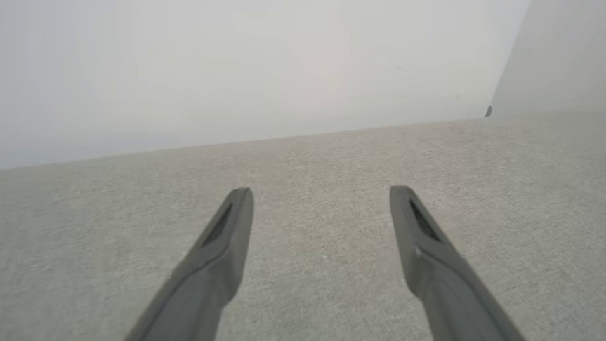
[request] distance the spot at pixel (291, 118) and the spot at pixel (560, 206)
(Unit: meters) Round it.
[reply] That's roughly 0.39 m.
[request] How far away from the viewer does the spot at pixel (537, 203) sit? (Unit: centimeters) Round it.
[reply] Roughly 30 cm.
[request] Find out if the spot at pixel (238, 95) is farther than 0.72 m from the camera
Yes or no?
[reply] no
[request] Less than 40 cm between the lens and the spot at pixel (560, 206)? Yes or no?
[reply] yes
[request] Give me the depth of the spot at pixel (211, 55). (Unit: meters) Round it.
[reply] That's 0.47 m.
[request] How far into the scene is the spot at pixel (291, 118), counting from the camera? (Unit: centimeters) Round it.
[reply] 57 cm, roughly.
